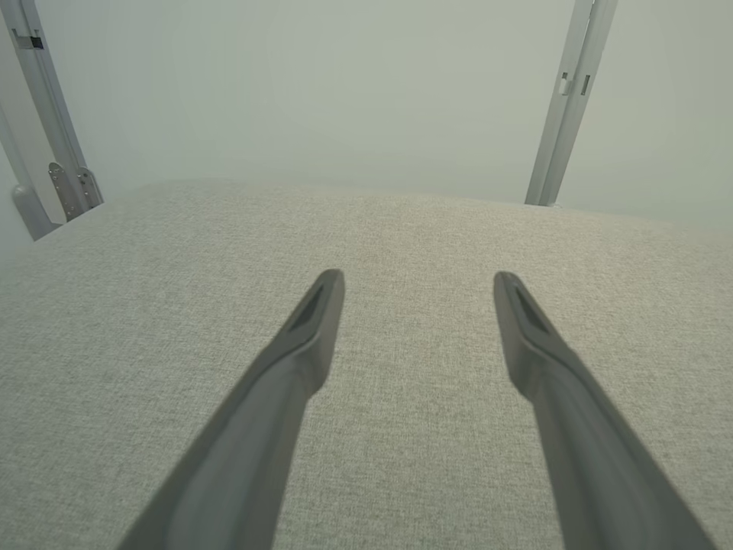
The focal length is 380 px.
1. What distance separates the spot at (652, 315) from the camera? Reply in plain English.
Seen from the camera, the spot at (652, 315) lies at a depth of 10.6 in.
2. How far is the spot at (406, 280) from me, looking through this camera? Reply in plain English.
Looking through the camera, the spot at (406, 280) is about 12.0 in away.
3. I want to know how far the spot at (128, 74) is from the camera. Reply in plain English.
The camera is separated from the spot at (128, 74) by 28.9 in.
